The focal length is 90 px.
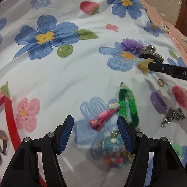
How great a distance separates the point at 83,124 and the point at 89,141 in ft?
0.094

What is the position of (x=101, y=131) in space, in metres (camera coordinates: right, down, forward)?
(0.012, 0.060, 0.130)

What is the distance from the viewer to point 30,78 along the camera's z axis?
175 mm

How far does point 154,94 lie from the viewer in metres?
0.150

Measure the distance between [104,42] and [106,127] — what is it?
26.6 cm

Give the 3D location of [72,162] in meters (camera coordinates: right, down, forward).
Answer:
(-0.032, 0.104, 0.101)

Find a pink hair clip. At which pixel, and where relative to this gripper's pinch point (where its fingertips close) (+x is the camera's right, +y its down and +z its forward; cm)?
[104,116], offset (1.4, -0.2, 0.4)

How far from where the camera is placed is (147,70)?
19.1cm

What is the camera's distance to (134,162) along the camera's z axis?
0.043 metres

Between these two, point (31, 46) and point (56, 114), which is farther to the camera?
point (31, 46)

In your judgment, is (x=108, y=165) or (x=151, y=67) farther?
(x=151, y=67)

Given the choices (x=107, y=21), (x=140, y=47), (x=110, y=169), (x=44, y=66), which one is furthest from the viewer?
(x=107, y=21)

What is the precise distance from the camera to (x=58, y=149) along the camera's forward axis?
61 millimetres

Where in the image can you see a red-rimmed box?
(9, 115)

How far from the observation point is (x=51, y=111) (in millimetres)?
142

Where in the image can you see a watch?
[2,139]

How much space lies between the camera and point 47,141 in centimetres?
6.3

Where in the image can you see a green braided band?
[128, 106]

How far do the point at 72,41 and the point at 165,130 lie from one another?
0.353 metres

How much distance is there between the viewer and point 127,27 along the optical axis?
1.205ft

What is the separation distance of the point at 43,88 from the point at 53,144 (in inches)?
5.28

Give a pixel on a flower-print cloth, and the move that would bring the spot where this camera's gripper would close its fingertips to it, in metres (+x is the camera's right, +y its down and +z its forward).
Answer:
(70, 80), offset (-0.048, -0.062, 0.044)
